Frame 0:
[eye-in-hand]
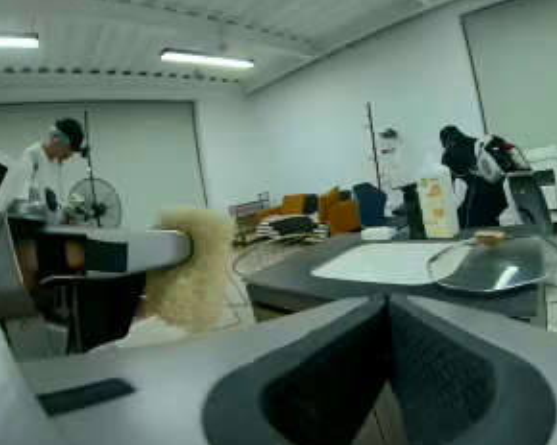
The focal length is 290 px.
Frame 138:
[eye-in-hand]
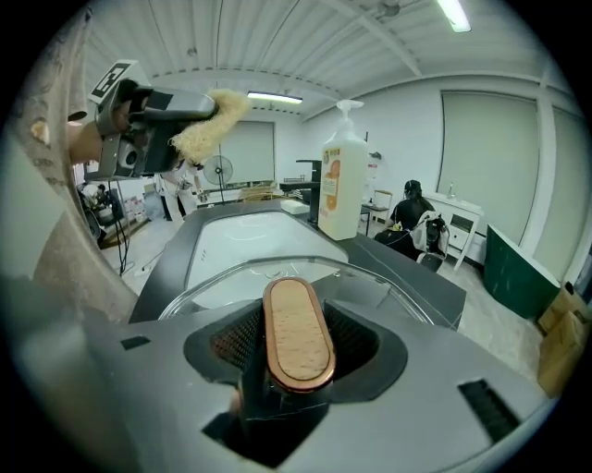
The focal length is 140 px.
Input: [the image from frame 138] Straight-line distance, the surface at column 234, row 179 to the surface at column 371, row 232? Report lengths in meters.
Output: 4.28
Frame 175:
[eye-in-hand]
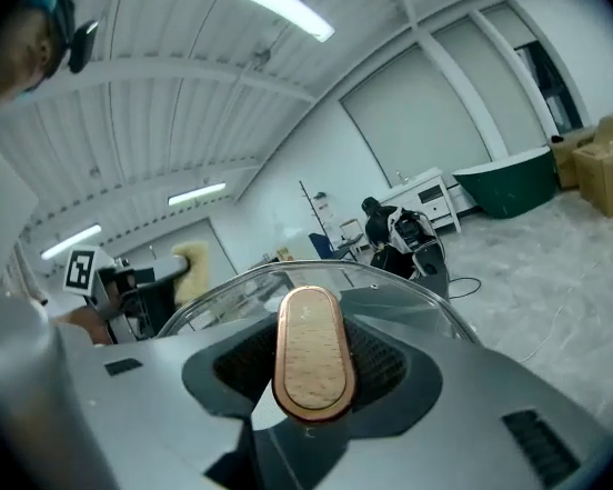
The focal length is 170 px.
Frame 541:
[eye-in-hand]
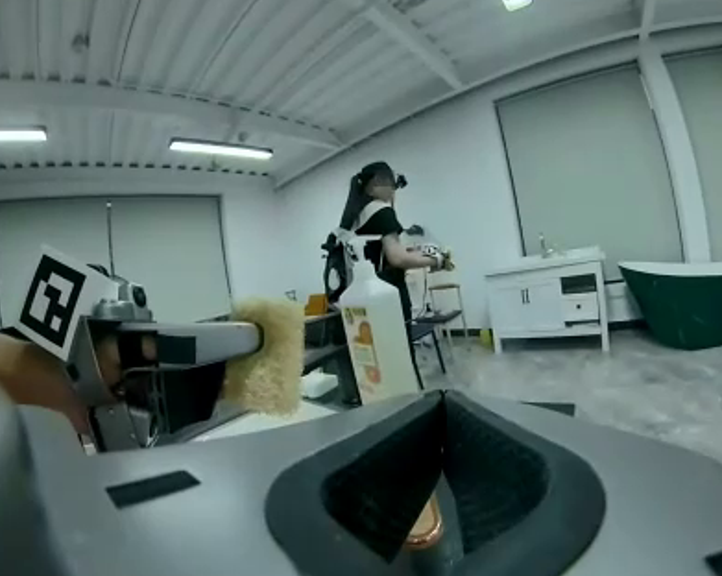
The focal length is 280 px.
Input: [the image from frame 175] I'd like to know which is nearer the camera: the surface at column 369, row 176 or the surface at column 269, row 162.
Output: surface at column 369, row 176
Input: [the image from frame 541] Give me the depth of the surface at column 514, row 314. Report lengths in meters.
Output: 2.15
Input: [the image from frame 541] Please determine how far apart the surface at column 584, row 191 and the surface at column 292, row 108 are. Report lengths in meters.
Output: 3.35
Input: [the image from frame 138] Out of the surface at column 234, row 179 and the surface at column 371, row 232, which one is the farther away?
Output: surface at column 234, row 179
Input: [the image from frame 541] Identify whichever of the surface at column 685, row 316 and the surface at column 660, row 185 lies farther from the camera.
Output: surface at column 660, row 185
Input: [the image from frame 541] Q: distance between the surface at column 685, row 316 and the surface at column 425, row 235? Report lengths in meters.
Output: 2.74
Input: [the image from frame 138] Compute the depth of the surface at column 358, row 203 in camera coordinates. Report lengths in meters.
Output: 0.29
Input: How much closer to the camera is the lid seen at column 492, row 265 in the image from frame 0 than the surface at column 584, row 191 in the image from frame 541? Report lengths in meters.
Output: 1.48
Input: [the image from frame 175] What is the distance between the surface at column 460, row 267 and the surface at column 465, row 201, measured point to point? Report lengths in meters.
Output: 1.26
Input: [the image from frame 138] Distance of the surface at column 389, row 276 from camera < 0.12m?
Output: nope
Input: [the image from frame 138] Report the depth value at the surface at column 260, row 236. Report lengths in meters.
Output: 0.38
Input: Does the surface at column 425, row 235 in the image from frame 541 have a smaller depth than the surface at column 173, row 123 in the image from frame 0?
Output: yep
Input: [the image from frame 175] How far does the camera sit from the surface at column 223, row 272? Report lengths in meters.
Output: 4.67
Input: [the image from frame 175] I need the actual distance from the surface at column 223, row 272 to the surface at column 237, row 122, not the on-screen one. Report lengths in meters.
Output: 3.93
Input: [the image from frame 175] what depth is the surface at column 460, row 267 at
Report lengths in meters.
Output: 1.18
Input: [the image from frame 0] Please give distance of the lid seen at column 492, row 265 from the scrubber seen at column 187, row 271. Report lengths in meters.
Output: 0.59
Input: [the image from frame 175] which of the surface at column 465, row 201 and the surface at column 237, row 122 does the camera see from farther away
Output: surface at column 237, row 122
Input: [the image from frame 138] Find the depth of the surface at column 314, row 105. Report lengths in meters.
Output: 3.34
